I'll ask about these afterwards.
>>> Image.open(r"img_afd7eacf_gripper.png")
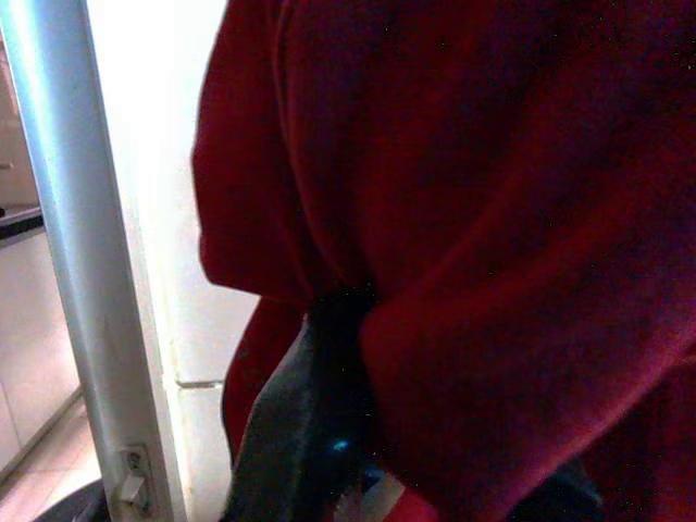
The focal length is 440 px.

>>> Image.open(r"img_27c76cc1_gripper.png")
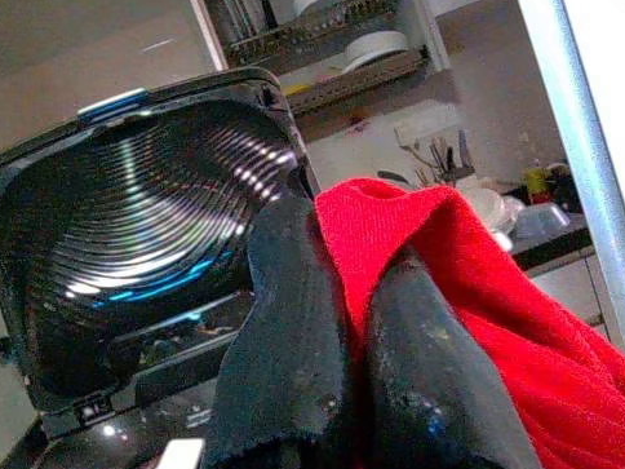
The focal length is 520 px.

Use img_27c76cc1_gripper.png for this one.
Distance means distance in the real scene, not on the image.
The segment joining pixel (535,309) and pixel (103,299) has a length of 72.0 cm.
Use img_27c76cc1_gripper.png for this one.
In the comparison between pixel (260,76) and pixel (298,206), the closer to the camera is pixel (298,206).
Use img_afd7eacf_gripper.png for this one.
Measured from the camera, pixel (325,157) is 6.5 cm away.
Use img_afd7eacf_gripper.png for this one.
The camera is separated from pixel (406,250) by 6.2 cm.
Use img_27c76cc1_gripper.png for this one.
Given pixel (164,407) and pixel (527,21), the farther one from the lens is pixel (164,407).
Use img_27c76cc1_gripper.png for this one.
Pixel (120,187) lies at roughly 73.6 cm from the camera.
